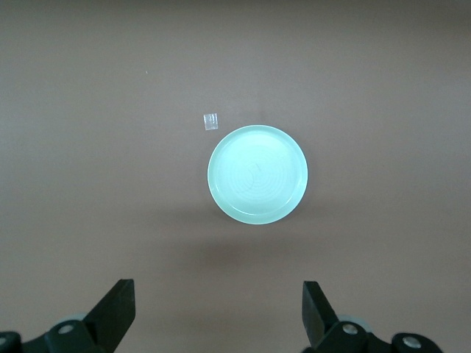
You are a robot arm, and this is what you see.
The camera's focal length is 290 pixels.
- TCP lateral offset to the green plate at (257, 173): Right by 0.046 m
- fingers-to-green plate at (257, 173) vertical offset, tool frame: Up by 0.040 m
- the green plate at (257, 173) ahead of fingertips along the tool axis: 0.381 m
